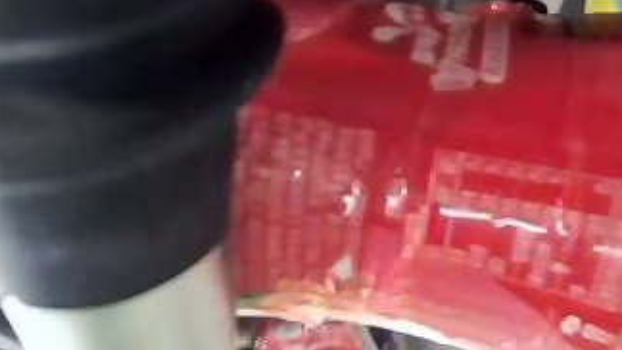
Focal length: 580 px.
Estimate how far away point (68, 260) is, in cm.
6.8
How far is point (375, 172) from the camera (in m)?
0.089
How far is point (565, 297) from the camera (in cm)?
8.8
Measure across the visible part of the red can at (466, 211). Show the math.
Physical size ≈ 5.8 cm
Endpoints: (447, 340), (498, 3)
Apparent size = sqrt((498 - 447)^2 + (340 - 3)^2) = 341 px
